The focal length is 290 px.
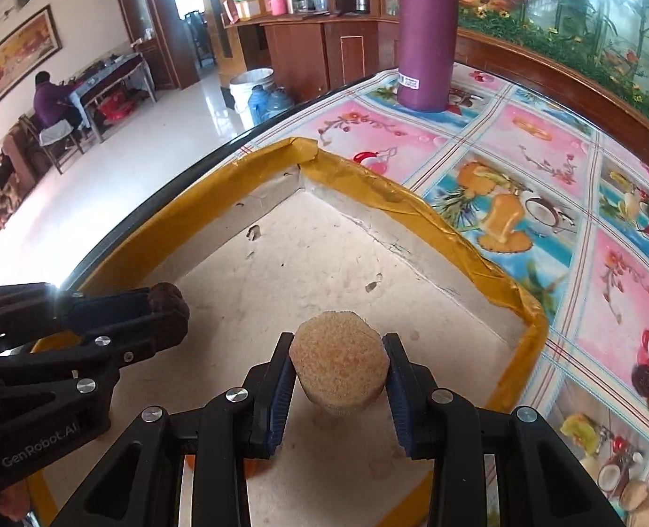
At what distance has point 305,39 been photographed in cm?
103.8

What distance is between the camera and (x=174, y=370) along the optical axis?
0.14m

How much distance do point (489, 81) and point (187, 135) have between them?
2.18m

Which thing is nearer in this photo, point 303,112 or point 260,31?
point 303,112

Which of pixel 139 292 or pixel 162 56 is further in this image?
pixel 162 56

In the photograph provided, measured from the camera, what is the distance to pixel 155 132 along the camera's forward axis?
2076 millimetres

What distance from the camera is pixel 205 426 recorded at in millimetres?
63

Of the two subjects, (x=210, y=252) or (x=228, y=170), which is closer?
(x=228, y=170)

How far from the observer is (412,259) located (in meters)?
0.16

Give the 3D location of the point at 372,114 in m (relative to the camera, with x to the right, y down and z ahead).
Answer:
(0.050, -0.160, 0.278)

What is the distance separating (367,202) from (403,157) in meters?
0.10

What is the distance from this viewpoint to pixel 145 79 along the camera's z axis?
7.936ft

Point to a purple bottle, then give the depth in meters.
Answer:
[426,37], 0.212 meters

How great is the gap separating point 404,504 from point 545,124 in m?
0.40

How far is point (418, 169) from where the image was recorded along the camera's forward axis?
21.9 cm

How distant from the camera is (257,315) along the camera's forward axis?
158 millimetres

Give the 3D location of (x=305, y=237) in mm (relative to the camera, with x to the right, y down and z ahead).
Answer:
(-12, -16, 182)

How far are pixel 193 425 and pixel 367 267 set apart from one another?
125mm

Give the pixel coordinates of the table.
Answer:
(597,188)
